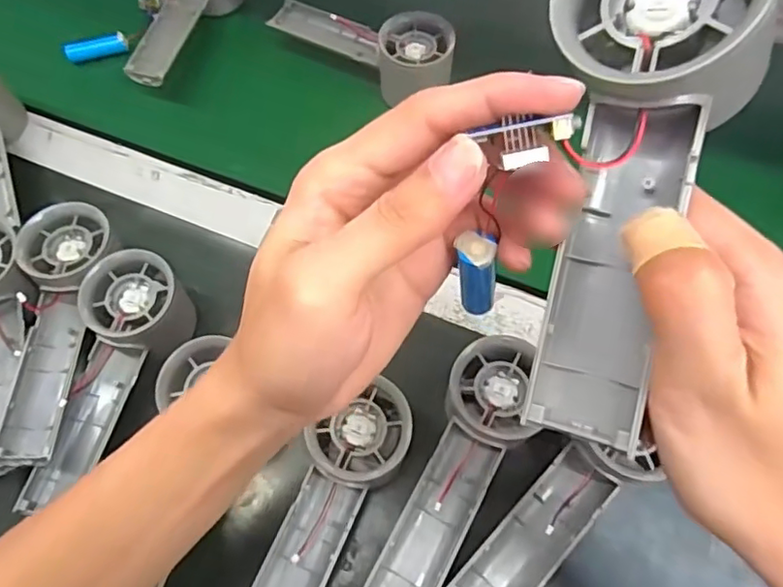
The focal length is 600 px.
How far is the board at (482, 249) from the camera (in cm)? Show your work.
Opposite edges: (564, 114), (469, 315)
Actual size ≈ 7.9 cm
Size in pixels = √((564 - 469)² + (315 - 114)²) = 222 px
Depth = focal length × actual size / size in pixels = 600 × 7.9 / 222 = 21.4 cm
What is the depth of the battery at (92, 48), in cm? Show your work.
Opposite edges: (64, 56), (129, 41)
Actual size ≈ 5.8 cm
Size in pixels = √((129 - 64)² + (56 - 41)²) = 67 px
Depth = focal length × actual size / size in pixels = 600 × 5.8 / 67 = 51.9 cm
